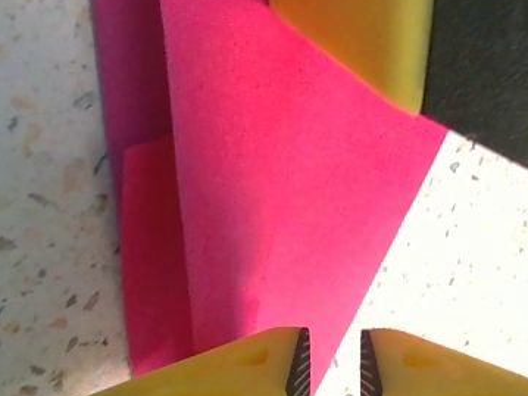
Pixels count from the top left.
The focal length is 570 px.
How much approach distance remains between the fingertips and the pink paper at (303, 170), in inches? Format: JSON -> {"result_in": 1.4}
